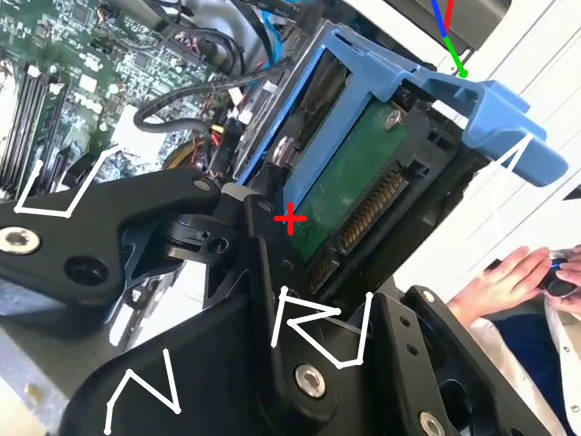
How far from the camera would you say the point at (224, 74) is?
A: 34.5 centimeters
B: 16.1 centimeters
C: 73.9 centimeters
A: 34.5 centimeters
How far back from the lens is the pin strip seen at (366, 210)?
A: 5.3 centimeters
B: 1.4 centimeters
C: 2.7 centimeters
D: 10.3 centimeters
D: 10.3 centimeters
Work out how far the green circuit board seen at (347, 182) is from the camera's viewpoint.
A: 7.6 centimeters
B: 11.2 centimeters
B: 11.2 centimeters
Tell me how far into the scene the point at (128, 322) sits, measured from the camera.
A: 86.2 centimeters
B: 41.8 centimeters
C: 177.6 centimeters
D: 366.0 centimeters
B: 41.8 centimeters
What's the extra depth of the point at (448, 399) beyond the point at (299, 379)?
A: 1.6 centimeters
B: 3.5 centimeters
B: 3.5 centimeters
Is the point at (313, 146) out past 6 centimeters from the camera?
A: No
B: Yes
B: Yes
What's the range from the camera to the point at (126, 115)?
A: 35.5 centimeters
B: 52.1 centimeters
A: 35.5 centimeters
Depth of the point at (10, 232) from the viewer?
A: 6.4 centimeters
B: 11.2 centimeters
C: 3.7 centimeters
A: 6.4 centimeters
